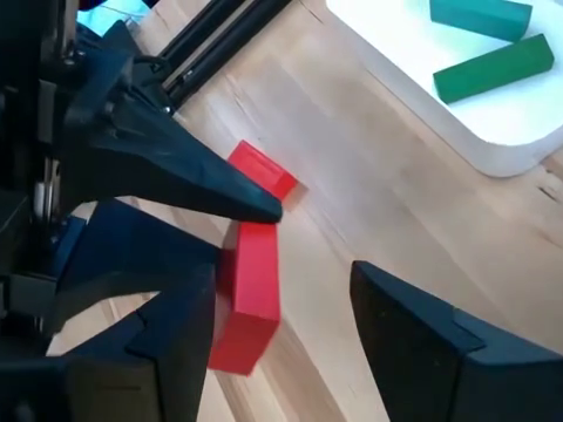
Moving the red block at x=248, y=304 toward the green bar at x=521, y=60: is that a move to the left or to the right in this view?
(a) right
(b) left
Answer: a
Toward the red block at x=248, y=304: must the white tray at x=508, y=124 shift left or right in the frame?
(a) left
(b) right
Answer: a
Measured from the camera, is the red block at x=248, y=304 farther or closer than the white tray at x=508, y=124?
(a) farther
(b) closer
Answer: b
Toward the white tray at x=508, y=124 in the image: is the green bar moved up or down?
(a) up
(b) down
Answer: b
With the gripper camera view in mind, would the green bar be wider than 10 mm?
(a) Yes
(b) No
Answer: a
